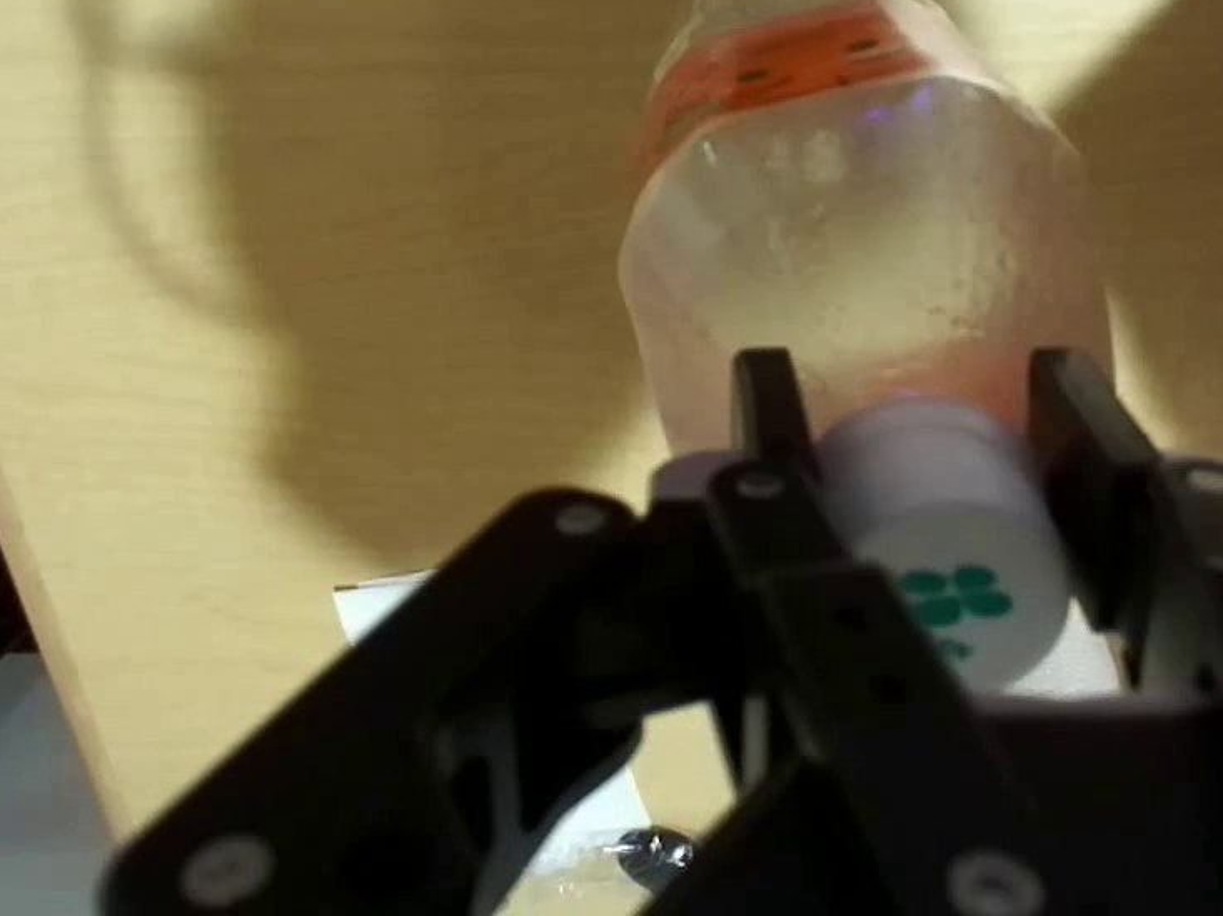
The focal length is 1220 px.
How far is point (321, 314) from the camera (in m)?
0.475
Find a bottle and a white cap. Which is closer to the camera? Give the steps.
Bottle: at (860, 221), depth ≈ 17.8 cm
White cap: at (933, 493), depth ≈ 14.5 cm
Comparison: 14.5 < 17.8
Closer: white cap
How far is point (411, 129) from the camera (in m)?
0.443
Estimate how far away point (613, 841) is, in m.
0.566
